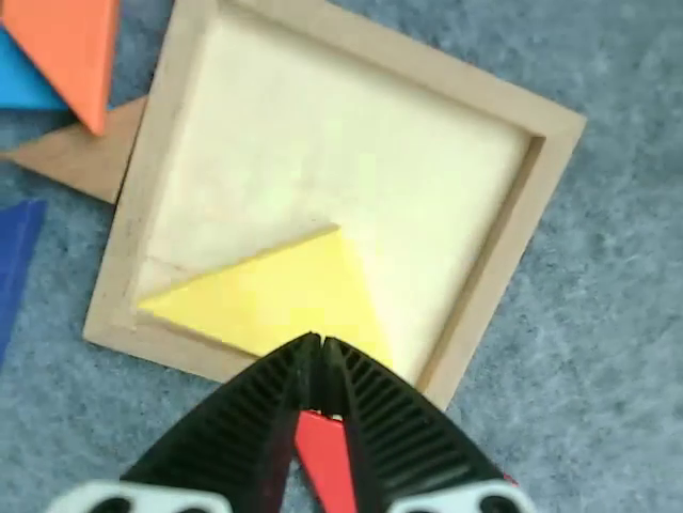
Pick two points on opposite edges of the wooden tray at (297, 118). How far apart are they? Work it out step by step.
Real size ~ 12.4 cm
Opposite edges: (134, 150), (516, 262)
Apparent size = sqrt((516 - 134)**2 + (262 - 150)**2) = 398 px
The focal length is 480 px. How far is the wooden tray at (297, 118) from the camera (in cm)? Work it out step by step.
Distance = focal length * real size / apparent size = 480 * 12.4 / 398 = 15.0 cm
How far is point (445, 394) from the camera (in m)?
0.170
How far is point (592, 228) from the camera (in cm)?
16.6
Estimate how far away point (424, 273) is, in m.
0.163
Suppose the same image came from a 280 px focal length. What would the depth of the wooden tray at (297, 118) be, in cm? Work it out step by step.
Distance = focal length * real size / apparent size = 280 * 12.4 / 398 = 8.7 cm
